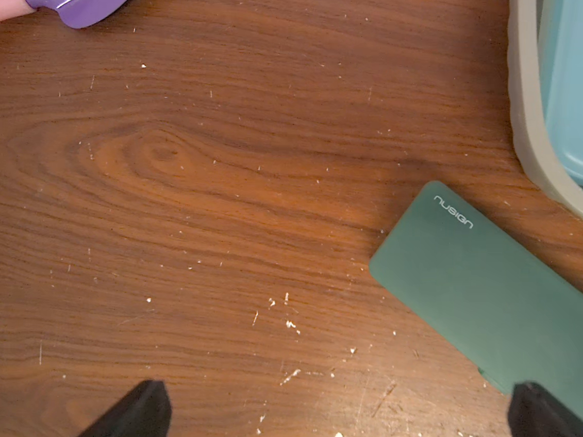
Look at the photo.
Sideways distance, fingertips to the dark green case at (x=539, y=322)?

117 mm right.

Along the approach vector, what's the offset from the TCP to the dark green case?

82 mm.

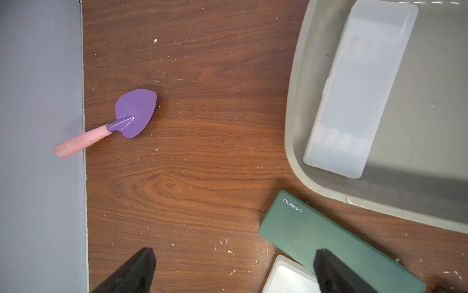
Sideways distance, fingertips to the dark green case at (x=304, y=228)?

95 mm right.

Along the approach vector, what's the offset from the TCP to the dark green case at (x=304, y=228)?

93 mm.

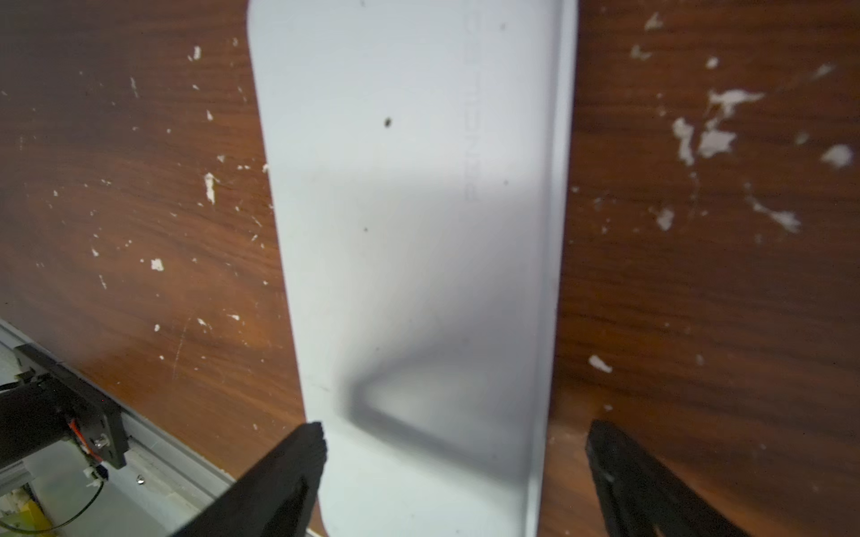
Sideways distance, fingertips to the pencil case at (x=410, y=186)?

9 mm left.

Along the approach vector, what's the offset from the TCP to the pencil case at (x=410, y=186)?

27 mm.

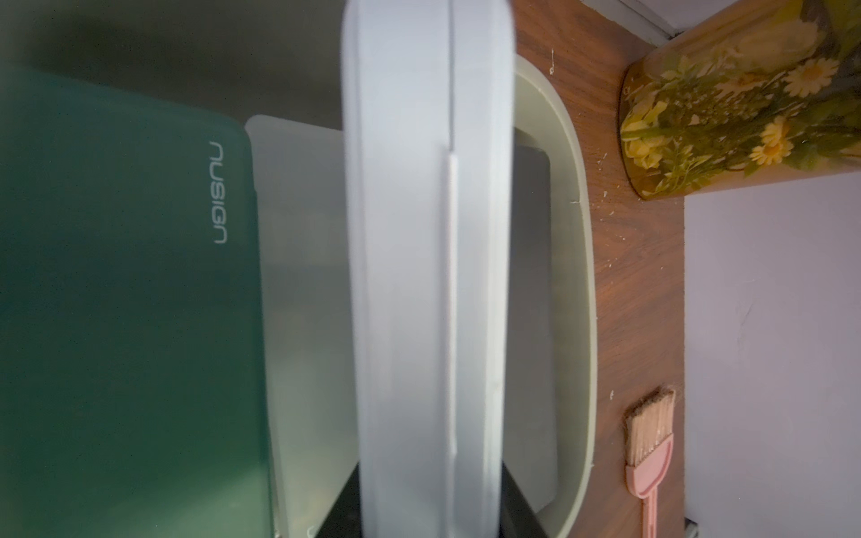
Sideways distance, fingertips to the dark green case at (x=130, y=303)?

84 mm left.

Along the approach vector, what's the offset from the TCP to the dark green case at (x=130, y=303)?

11 mm.

